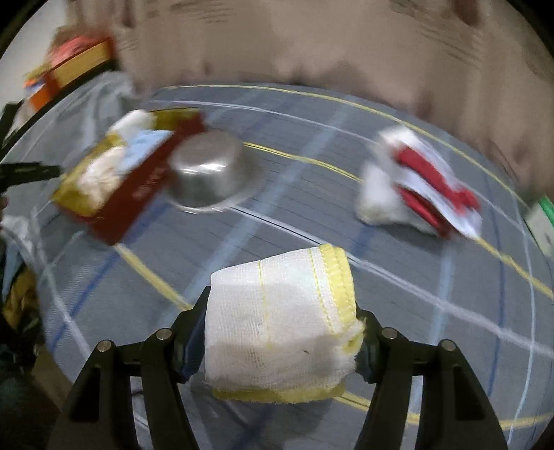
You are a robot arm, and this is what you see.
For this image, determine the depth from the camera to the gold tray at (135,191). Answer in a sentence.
The distance from the camera to the gold tray at (135,191) is 8 inches.
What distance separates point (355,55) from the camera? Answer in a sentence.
From the lens, point (355,55) is about 13 inches away.
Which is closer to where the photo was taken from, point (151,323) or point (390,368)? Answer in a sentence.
Point (151,323) and point (390,368) differ in depth, and the closer of them is point (390,368).
